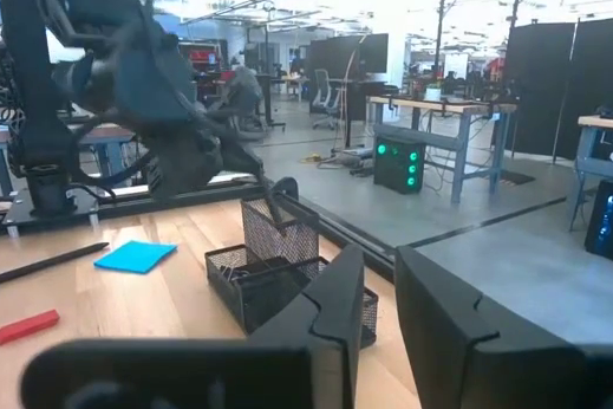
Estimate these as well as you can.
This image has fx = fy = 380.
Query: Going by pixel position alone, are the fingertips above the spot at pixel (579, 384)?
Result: Yes.
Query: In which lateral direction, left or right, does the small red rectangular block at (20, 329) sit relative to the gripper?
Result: Left.
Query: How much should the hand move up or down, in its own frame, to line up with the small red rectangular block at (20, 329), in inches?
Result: Down 7 inches.
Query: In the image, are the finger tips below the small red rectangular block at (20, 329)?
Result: No.
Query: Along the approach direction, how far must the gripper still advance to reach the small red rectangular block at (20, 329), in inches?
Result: 8 inches.
